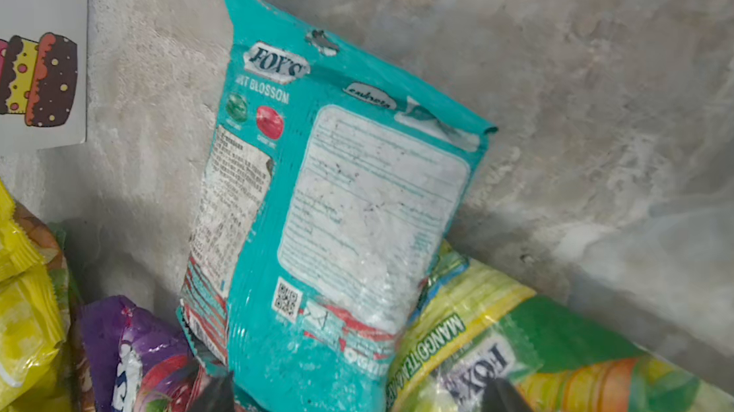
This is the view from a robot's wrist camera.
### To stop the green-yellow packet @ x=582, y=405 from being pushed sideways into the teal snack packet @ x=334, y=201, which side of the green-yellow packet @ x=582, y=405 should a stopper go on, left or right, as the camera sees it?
left

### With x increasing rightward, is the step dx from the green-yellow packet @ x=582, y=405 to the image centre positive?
no

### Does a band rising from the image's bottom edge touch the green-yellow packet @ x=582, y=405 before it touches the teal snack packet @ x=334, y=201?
yes

